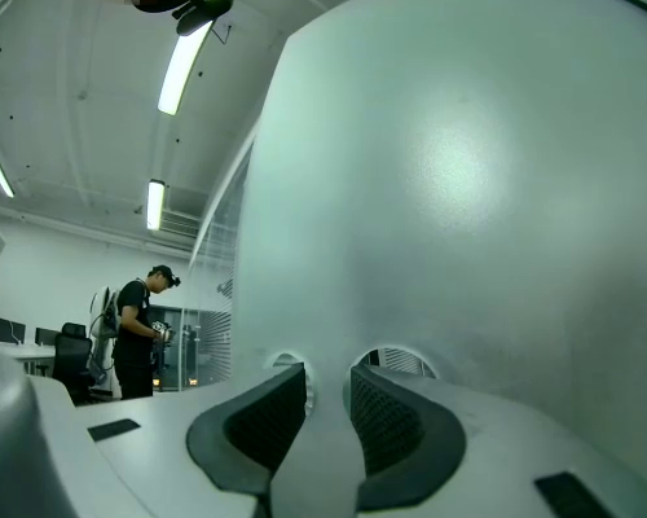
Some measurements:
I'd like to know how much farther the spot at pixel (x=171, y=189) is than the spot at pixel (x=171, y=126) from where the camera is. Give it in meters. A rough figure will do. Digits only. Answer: 0.9
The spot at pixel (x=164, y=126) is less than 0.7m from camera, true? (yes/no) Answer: No.
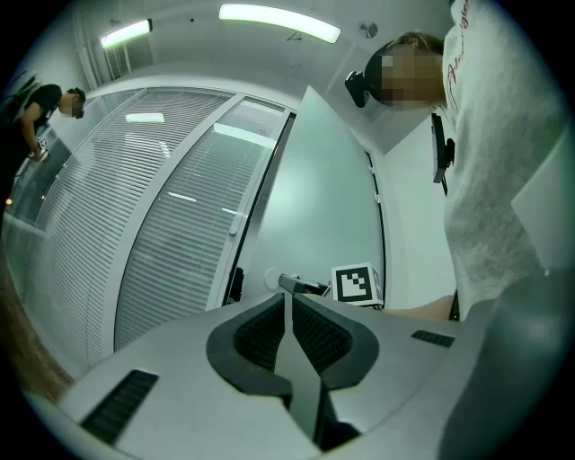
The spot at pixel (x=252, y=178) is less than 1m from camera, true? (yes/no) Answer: Yes.
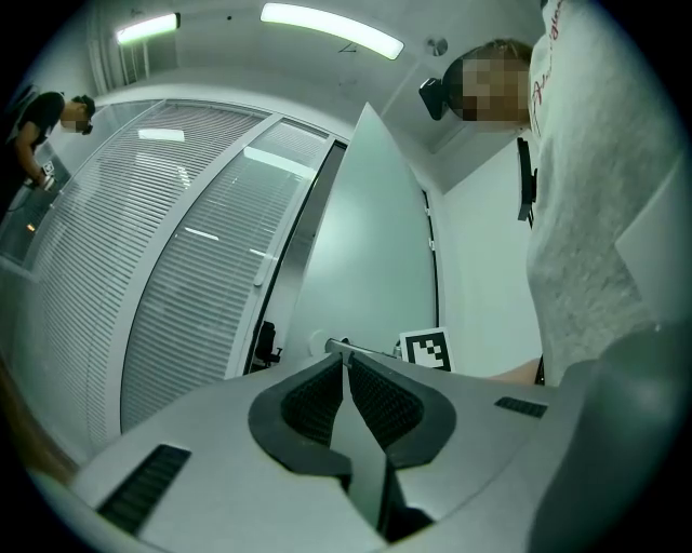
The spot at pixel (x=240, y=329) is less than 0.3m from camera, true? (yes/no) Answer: No.
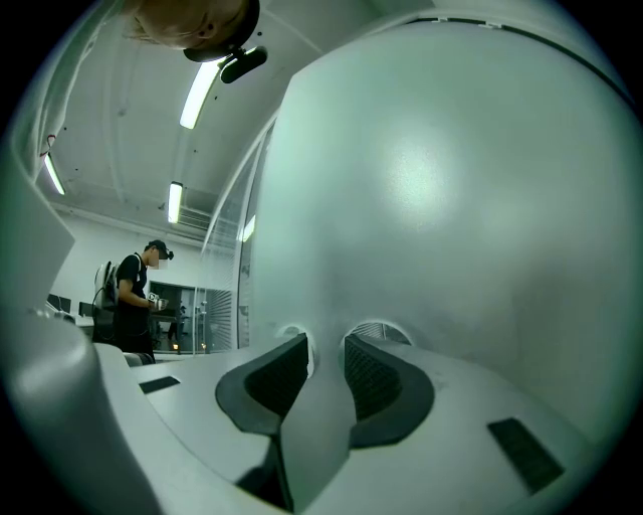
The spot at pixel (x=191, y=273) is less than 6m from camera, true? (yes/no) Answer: Yes.
